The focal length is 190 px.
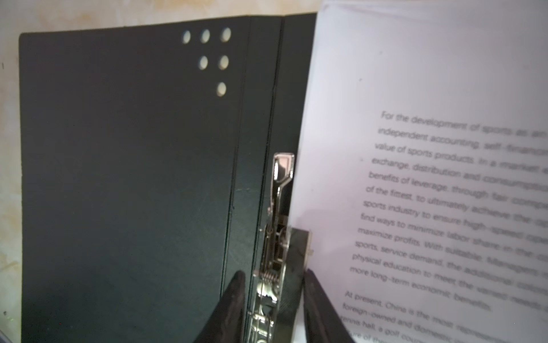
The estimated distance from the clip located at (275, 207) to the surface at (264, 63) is 0.076 metres.
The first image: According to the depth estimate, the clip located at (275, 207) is 0.108 metres from the camera.
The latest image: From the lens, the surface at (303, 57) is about 0.101 metres away.
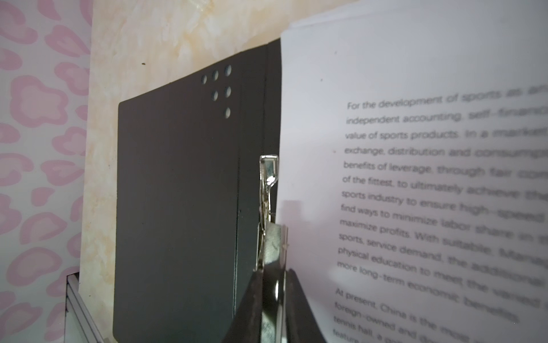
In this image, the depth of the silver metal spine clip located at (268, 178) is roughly 0.116 metres.
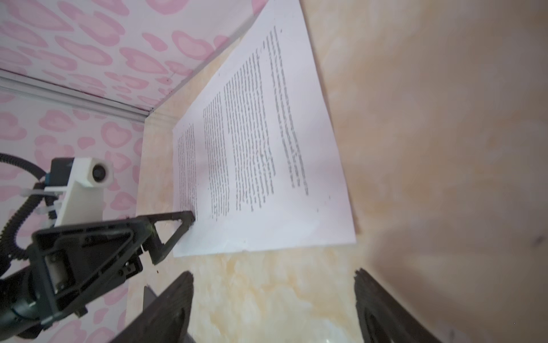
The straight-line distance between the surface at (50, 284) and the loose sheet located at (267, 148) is 0.186 metres.
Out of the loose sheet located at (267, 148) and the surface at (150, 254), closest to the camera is the loose sheet located at (267, 148).
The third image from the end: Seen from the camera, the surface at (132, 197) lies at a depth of 0.143 metres.
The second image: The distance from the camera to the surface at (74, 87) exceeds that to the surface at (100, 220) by 0.095 metres.
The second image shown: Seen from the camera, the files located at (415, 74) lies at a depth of 0.080 metres.
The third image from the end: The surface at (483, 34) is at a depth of 0.079 metres.
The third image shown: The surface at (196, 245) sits 0.250 metres from the camera.
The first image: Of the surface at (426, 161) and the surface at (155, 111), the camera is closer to the surface at (426, 161).
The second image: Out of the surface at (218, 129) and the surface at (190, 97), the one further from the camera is the surface at (190, 97).
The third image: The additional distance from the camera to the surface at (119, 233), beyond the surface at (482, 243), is 0.089 metres.
